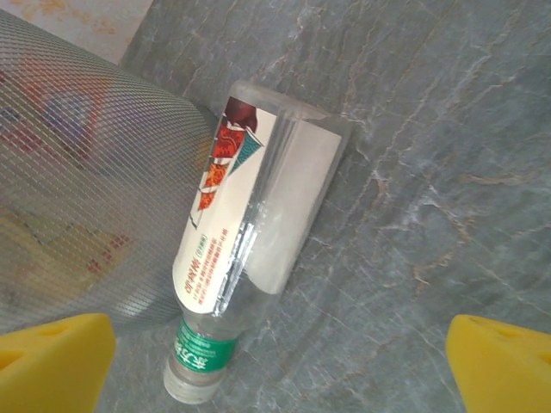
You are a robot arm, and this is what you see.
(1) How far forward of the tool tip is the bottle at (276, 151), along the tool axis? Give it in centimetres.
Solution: The bottle at (276, 151): 8.4 centimetres.
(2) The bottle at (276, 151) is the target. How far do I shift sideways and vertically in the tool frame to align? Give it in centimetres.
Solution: You'd move 0.1 centimetres to the left and 2.6 centimetres up.
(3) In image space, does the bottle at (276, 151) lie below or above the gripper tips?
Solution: The bottle at (276, 151) appears above the gripper tips in the photo.
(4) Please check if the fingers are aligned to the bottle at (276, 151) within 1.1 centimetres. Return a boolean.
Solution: false
